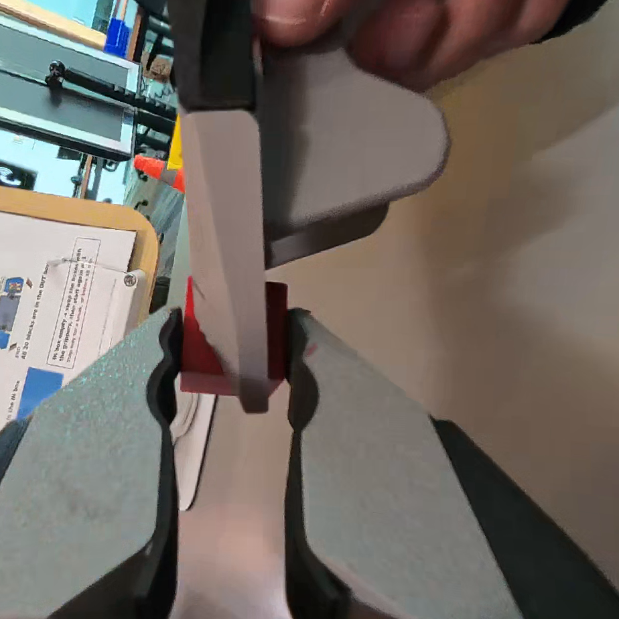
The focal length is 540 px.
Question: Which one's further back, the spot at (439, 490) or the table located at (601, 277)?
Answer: The table located at (601, 277) is more distant.

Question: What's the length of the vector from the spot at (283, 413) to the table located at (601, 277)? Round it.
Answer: I'd say 25 centimeters.

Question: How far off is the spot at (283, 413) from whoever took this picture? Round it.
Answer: Approximately 42 centimeters.

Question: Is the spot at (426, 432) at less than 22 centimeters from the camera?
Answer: Yep.

